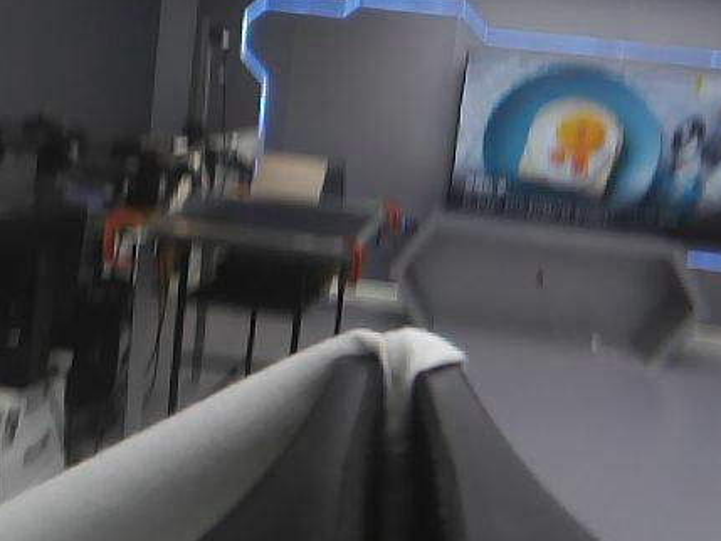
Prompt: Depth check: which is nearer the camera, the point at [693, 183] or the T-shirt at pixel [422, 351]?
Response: the T-shirt at pixel [422, 351]

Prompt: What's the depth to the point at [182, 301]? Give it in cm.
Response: 268.4 cm

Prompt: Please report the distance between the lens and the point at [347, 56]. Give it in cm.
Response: 434.8 cm

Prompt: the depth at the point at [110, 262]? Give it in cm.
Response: 248.0 cm

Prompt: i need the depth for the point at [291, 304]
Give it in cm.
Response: 257.3 cm

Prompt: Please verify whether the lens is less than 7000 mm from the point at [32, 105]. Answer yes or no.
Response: yes

